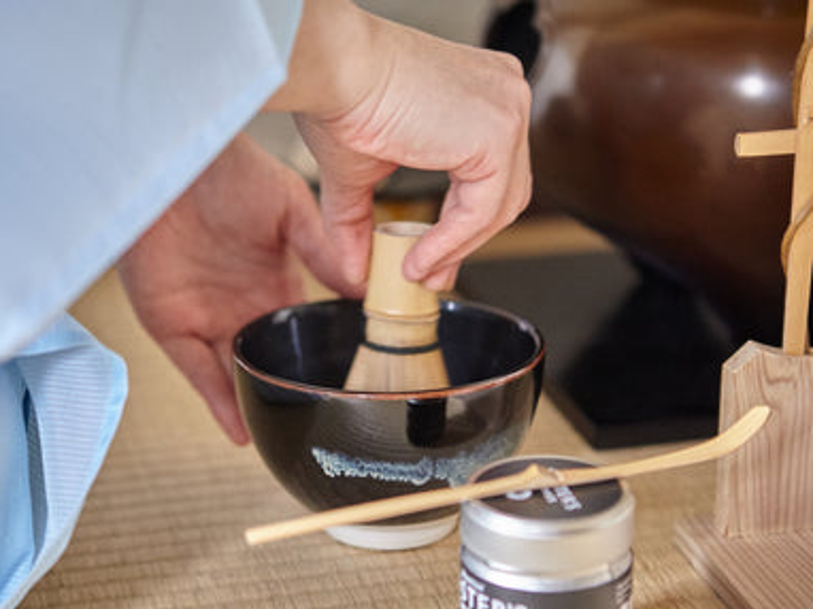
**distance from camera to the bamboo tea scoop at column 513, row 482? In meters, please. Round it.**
0.61 m

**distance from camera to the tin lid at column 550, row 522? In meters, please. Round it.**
0.59 m

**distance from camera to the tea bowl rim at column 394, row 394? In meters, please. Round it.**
0.69 m

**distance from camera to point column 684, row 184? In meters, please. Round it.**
0.85 m

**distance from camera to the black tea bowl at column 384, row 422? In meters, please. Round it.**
0.69 m

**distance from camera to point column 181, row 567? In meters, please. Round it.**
0.76 m

